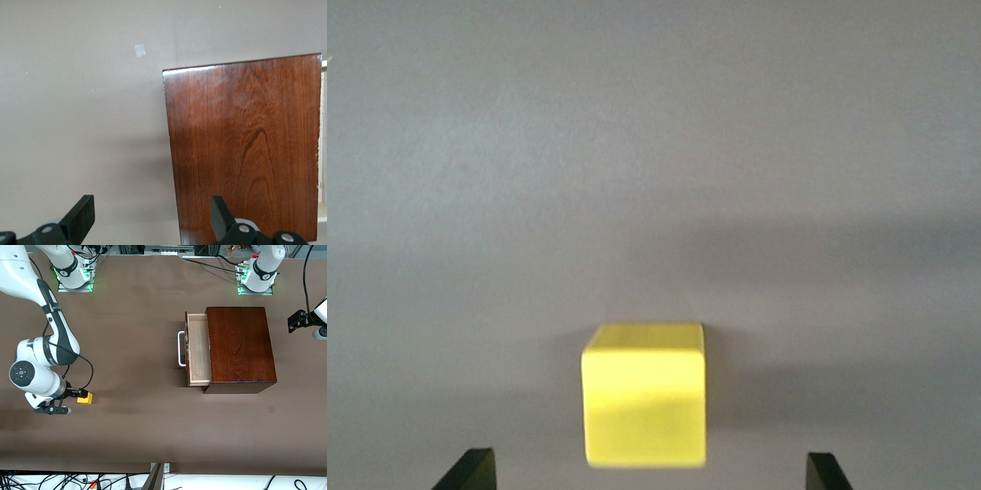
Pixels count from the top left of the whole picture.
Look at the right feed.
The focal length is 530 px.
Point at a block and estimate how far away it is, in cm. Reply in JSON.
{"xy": [644, 395], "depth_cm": 21.3}
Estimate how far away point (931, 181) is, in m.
0.25
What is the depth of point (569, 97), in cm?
24.4
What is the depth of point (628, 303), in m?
0.26
